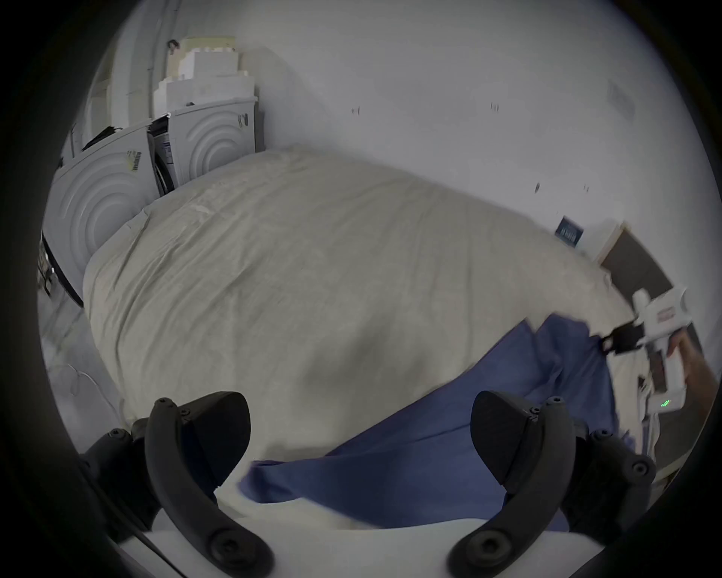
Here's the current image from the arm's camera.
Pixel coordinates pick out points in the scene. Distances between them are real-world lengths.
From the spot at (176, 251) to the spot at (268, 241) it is 0.22 meters.
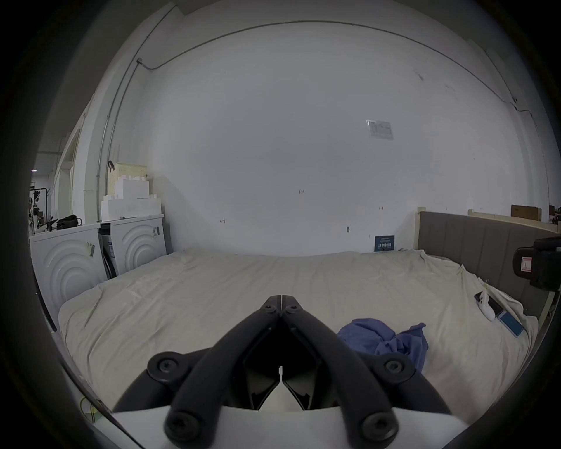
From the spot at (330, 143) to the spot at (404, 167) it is 0.63 meters.
